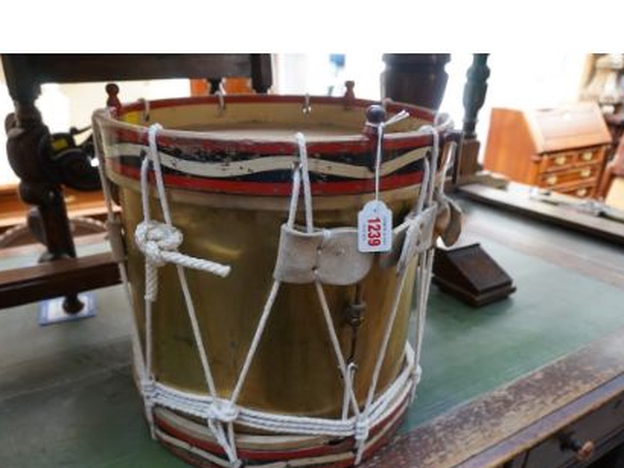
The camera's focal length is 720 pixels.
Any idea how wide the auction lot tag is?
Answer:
approx. 34 millimeters
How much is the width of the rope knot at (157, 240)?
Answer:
approx. 49 millimeters
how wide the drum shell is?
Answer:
approx. 330 millimeters
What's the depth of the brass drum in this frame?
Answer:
approx. 756 millimeters
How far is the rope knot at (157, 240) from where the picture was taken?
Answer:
approx. 758 millimeters
